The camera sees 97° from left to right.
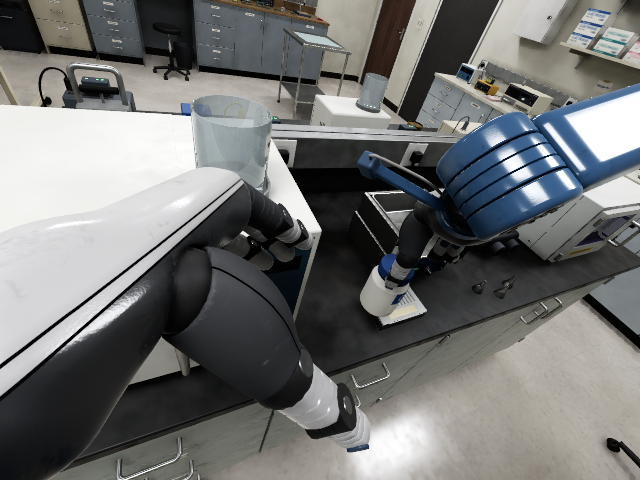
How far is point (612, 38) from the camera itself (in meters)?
2.175

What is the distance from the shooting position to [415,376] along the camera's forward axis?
113.1 cm

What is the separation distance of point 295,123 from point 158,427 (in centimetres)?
125.8

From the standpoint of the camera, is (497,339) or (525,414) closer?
(497,339)

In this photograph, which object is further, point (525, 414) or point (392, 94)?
point (392, 94)

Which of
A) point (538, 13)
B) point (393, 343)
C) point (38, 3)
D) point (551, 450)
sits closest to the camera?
point (393, 343)

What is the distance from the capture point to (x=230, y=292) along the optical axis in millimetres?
100

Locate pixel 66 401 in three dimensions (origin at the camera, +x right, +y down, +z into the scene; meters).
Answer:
(-0.055, 0.035, 0.061)

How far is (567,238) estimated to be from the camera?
890 mm

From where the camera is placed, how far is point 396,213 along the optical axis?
817 mm

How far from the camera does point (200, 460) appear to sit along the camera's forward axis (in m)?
0.769

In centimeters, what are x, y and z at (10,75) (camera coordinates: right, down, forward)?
(-318.8, -169.5, 291.3)

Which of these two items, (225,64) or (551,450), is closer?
(551,450)

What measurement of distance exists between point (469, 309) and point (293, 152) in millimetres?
634

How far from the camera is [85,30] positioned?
343.5 centimetres

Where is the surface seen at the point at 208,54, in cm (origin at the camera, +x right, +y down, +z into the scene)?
(-158.9, -264.3, 402.9)

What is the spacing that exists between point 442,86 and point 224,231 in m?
3.789

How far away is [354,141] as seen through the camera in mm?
850

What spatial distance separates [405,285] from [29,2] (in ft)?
16.652

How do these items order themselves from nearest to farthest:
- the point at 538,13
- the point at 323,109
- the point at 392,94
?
the point at 323,109, the point at 538,13, the point at 392,94

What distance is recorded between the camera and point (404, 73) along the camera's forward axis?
451.8cm

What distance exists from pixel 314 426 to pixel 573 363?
2443mm

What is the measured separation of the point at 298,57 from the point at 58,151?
496.3 centimetres
